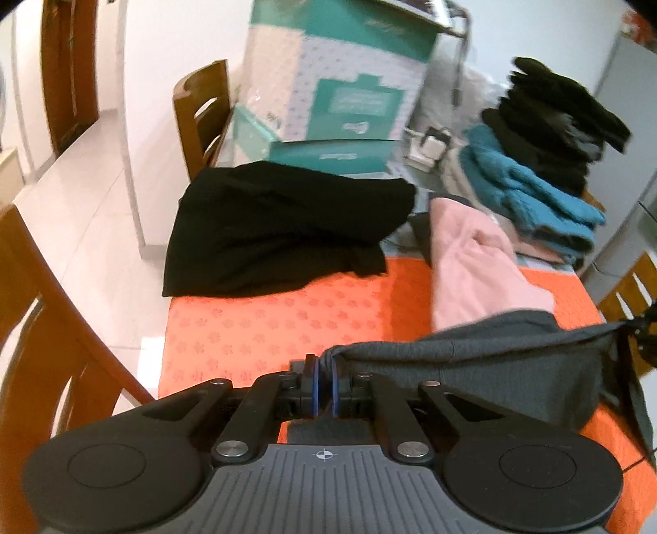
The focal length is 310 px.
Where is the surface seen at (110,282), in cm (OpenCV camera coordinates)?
(-95.5, -2.2, 113.1)

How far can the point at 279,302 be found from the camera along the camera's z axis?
1.067 ft

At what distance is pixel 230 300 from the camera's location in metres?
0.312

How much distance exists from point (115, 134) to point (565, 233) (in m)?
3.015

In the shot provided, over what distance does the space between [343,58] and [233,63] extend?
2.521 feet

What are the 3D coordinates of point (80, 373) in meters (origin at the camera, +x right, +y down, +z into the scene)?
(-0.323, 0.114, 0.300)

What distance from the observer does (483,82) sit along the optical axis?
52.7 cm

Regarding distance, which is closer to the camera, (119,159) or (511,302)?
(511,302)

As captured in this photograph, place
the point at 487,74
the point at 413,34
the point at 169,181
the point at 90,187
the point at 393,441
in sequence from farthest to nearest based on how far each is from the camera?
the point at 90,187
the point at 169,181
the point at 487,74
the point at 413,34
the point at 393,441

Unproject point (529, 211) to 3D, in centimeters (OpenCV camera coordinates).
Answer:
(33.9, -12.5, 41.5)

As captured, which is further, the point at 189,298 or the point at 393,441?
the point at 189,298

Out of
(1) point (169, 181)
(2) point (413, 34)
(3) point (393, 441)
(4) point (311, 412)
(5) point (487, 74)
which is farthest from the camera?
(1) point (169, 181)

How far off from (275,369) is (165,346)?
10.9 cm

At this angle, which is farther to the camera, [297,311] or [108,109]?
[108,109]

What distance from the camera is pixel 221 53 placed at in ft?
2.302

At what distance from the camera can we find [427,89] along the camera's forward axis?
0.709 m

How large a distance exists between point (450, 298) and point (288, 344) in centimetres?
16.8

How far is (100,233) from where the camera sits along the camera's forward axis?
1.280 m

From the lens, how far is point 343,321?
1.076 ft

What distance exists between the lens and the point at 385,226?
13.63 inches

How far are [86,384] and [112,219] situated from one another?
143.3cm

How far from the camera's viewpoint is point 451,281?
0.995ft

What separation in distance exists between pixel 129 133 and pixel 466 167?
1028mm
